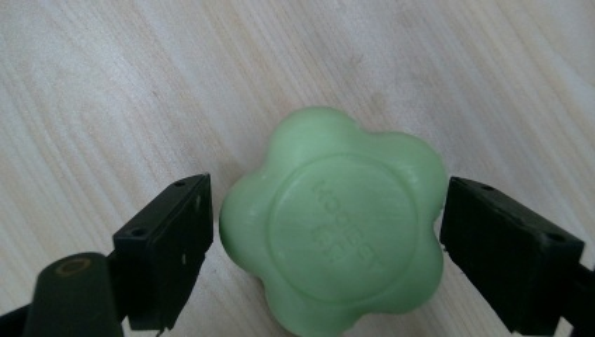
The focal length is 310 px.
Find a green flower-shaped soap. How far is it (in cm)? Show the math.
Location: (337, 225)
Edge pixels: (221, 217), (433, 228)
Size in the image = √((433 − 221)² + (228 − 217)²) = 212 px
Real size ≈ 5.6 cm
Depth = focal length × real size / size in the image = 310 × 5.6 / 212 = 8.2 cm
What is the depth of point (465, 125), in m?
0.112
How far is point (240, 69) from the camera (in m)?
0.108
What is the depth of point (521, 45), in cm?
11.1
